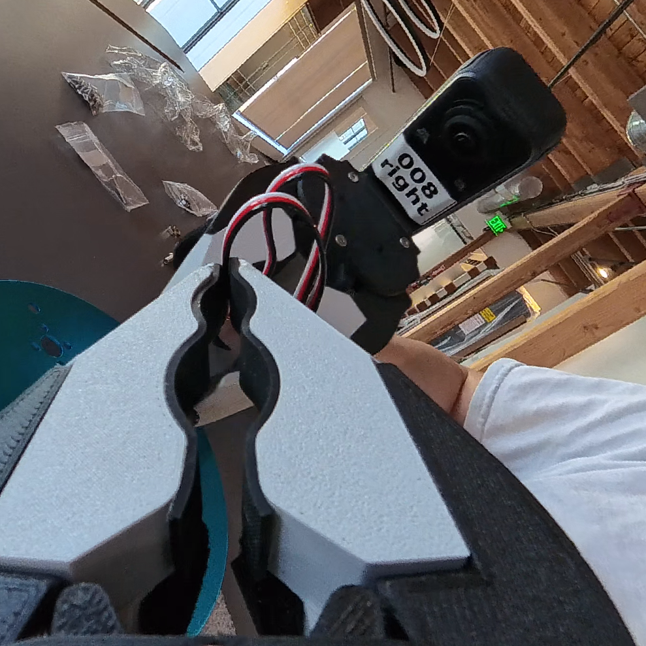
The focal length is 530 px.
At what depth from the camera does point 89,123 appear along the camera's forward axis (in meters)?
0.340

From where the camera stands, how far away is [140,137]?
41.7cm

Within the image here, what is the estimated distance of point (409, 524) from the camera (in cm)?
7.2

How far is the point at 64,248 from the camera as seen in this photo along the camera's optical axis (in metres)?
0.223

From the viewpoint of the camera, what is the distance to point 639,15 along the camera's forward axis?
3.550m

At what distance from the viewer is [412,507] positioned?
74 mm

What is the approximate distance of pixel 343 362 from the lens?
9.8cm

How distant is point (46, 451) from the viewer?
7.3cm

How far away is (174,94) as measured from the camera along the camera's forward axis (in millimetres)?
534

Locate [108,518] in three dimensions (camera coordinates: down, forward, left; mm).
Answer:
(26, 65, 29)
